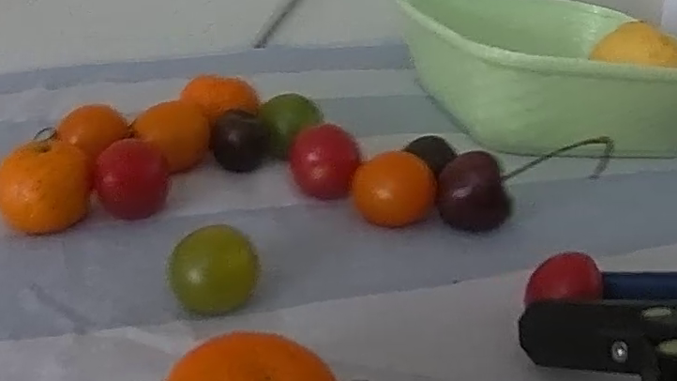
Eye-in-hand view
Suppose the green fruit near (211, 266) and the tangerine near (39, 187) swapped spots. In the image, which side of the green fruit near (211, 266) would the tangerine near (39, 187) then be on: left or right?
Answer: right
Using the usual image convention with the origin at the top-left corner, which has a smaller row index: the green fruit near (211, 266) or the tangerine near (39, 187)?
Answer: the tangerine
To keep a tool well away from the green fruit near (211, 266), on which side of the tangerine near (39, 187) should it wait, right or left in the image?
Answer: left
